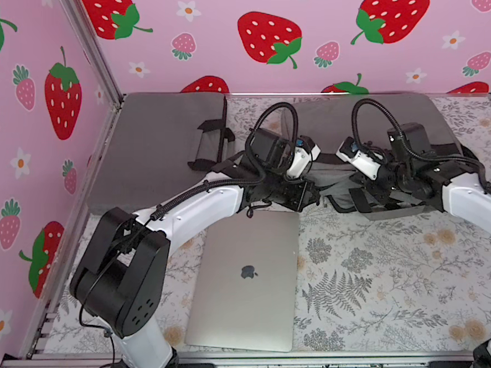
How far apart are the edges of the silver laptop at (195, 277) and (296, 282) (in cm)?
22.4
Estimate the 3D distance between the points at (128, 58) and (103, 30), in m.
0.10
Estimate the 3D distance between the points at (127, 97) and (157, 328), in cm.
83.6
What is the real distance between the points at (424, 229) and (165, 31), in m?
0.85
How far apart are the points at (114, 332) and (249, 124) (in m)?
0.75
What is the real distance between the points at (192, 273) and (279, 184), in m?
0.32
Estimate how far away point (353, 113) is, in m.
0.73
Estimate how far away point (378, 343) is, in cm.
80.7
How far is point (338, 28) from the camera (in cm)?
110.0
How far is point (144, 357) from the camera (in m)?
0.59
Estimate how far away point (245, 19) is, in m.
1.07
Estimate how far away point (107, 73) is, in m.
1.18
